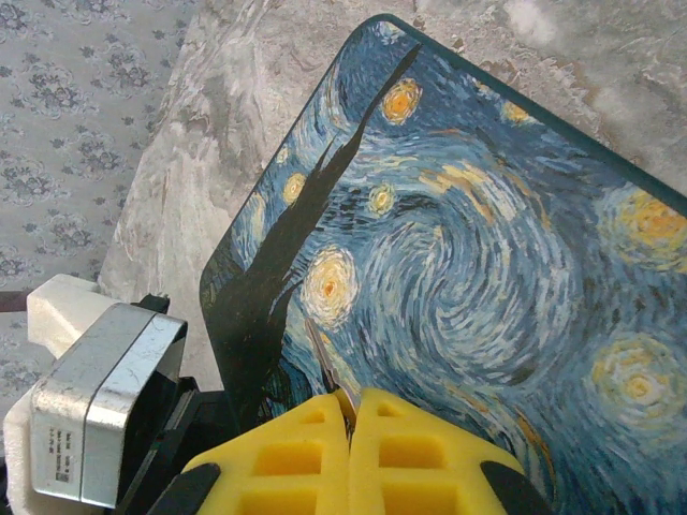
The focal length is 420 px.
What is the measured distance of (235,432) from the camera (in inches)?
6.27

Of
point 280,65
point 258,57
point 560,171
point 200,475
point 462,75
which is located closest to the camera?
point 200,475

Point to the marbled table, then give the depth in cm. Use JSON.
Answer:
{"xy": [188, 161], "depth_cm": 40.5}

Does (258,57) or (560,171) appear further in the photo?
(258,57)

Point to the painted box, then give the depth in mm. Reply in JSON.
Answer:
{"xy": [462, 247], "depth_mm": 95}

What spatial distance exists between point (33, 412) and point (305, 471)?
0.237 feet

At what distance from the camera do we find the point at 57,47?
477 millimetres

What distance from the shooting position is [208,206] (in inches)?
13.93

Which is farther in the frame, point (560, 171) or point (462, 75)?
point (462, 75)

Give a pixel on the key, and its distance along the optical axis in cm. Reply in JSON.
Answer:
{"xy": [325, 370], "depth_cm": 11.6}

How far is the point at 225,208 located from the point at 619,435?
1.001ft

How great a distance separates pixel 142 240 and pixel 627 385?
467 mm

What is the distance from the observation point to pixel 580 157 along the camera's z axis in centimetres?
8.1

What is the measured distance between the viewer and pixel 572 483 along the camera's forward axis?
0.236ft

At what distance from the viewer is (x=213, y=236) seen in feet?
1.111

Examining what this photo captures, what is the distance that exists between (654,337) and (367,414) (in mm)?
51

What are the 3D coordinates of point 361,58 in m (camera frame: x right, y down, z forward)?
(0.005, -0.062, 0.129)

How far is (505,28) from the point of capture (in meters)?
0.183

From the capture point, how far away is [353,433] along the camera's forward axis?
72 millimetres

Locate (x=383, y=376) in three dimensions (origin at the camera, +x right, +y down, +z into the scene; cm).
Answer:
(0.9, 2.9, 10.2)
